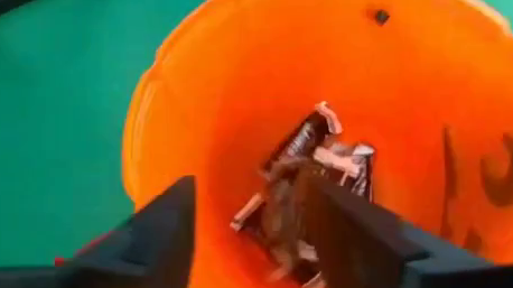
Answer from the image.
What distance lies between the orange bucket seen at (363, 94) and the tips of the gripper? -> roughly 0.164 metres
